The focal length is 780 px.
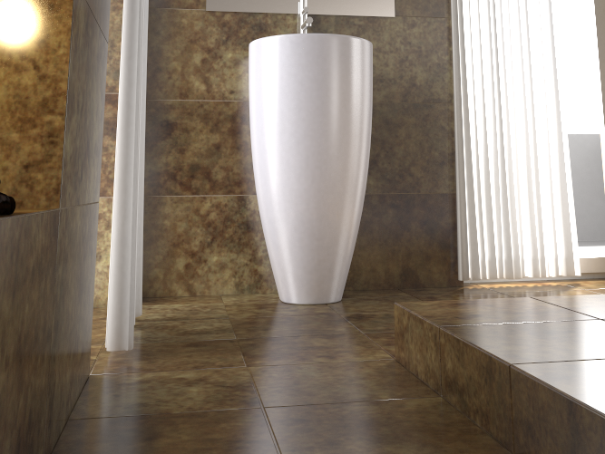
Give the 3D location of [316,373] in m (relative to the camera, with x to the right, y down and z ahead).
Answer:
(0.03, 0.30, 1.80)

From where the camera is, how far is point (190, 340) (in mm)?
2198

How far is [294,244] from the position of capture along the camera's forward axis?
2.73 metres

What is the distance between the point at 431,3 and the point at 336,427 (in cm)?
216

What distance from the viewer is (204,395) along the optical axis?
1.64 metres

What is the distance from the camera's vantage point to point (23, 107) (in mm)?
1210

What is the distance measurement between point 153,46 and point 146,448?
76.8 inches

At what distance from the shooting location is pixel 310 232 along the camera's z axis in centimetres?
271

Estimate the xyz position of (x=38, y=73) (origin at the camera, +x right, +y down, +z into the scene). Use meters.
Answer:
(-0.41, -0.23, 1.21)

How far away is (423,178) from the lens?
10.4 feet

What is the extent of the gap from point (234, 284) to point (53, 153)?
1880 millimetres

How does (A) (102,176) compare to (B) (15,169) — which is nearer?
(B) (15,169)

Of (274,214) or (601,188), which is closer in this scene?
(274,214)

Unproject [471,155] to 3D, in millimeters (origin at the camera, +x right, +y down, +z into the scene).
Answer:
(668, -274, 3127)

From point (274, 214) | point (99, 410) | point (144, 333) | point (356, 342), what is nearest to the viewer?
point (99, 410)

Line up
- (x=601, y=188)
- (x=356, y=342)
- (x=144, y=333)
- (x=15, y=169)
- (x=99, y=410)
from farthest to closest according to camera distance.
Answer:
(x=601, y=188), (x=144, y=333), (x=356, y=342), (x=99, y=410), (x=15, y=169)

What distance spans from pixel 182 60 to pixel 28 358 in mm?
2093

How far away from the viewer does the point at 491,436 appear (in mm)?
1355

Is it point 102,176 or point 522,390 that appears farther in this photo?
point 102,176

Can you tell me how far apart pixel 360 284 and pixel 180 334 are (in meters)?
1.02

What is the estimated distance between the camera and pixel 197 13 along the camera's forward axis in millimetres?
2995

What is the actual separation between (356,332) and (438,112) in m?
1.21

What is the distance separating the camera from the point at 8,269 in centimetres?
89
